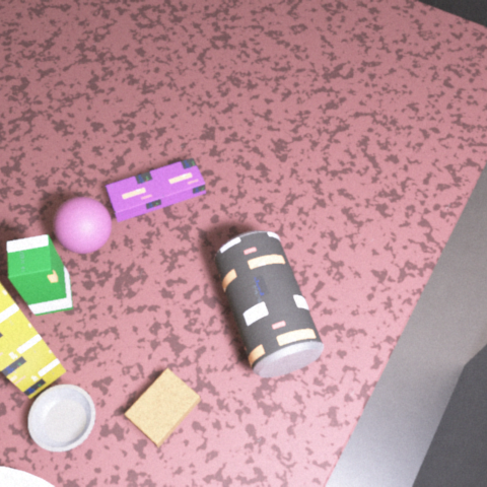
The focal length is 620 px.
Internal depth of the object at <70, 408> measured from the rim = 0.5 in
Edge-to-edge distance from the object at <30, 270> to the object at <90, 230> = 0.7 in
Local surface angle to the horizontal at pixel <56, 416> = 0 deg
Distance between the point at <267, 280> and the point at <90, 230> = 7.0 in
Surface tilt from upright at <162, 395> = 90 deg
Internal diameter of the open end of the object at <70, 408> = 2.0 in
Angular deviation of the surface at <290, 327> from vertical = 81 deg
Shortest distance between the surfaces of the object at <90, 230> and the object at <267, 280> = 4.3 in
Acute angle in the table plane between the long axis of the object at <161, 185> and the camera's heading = 66 deg
